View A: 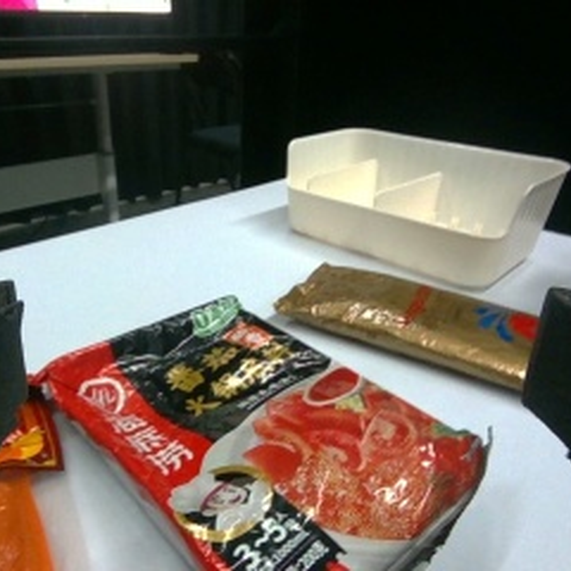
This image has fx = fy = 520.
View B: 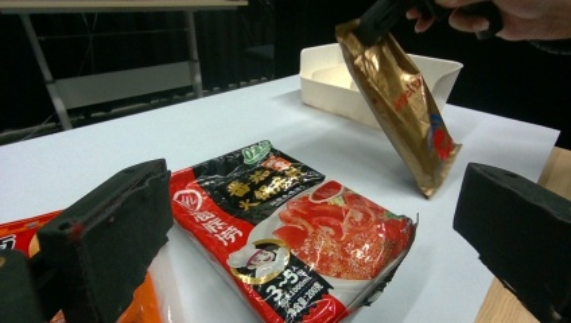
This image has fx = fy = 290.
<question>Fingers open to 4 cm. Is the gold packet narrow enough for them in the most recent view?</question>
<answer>No.</answer>
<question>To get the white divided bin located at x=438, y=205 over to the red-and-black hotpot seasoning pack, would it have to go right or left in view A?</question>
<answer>Left.</answer>
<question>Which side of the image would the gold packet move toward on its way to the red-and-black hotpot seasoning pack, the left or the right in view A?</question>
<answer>Left.</answer>
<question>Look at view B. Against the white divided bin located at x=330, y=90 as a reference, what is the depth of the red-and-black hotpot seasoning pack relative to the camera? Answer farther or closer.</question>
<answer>Closer.</answer>
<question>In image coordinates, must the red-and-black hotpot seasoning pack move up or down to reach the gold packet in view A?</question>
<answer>Up.</answer>
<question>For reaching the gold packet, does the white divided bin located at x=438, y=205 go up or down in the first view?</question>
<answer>Down.</answer>
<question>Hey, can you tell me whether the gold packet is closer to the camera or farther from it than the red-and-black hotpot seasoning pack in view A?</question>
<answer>Farther.</answer>
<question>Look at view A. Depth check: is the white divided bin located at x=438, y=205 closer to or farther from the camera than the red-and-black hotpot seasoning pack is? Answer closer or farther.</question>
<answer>Farther.</answer>
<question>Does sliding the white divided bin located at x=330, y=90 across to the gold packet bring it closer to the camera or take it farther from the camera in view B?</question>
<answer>Closer.</answer>
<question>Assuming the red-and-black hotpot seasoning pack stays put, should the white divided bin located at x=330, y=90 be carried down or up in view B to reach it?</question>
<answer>Down.</answer>
